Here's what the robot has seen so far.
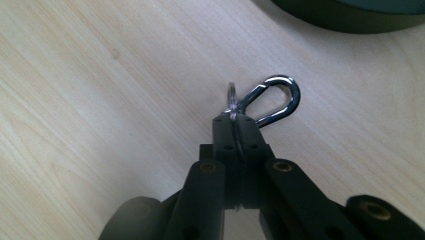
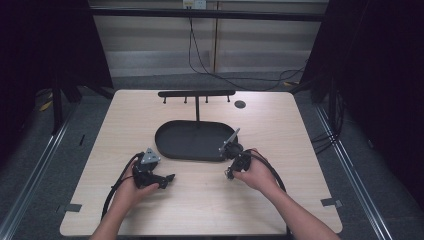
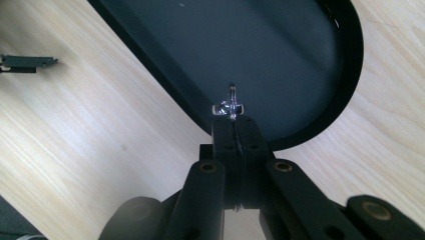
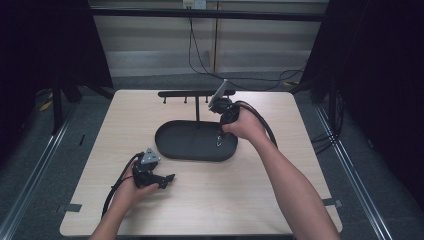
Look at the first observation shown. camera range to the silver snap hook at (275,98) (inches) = 4.7
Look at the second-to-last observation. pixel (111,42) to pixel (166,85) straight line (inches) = 2.7
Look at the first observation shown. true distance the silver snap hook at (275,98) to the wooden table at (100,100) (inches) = 4.0
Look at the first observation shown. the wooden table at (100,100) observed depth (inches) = 5.1
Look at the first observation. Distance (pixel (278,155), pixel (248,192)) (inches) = 1.9
